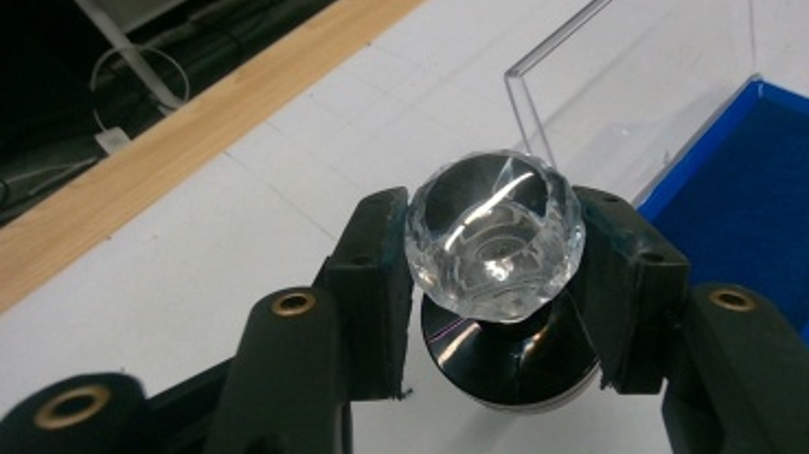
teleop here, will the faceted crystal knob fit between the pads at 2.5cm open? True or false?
False

